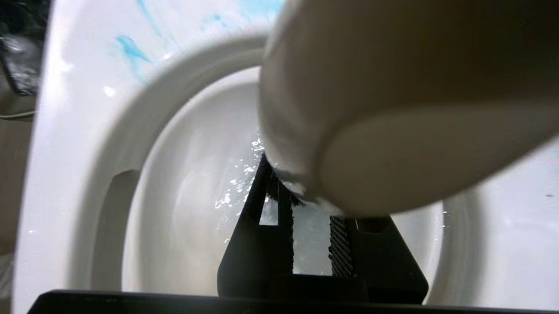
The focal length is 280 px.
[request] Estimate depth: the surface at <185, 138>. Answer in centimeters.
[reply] 27.4 centimeters
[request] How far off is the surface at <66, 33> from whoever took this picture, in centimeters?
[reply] 19.3 centimeters
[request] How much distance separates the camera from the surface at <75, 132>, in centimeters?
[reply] 19.6 centimeters
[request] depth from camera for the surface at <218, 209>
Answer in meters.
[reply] 0.336 meters
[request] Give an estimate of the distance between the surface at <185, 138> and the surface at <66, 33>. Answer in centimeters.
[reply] 11.9 centimeters
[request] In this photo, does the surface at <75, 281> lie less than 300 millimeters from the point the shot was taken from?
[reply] yes
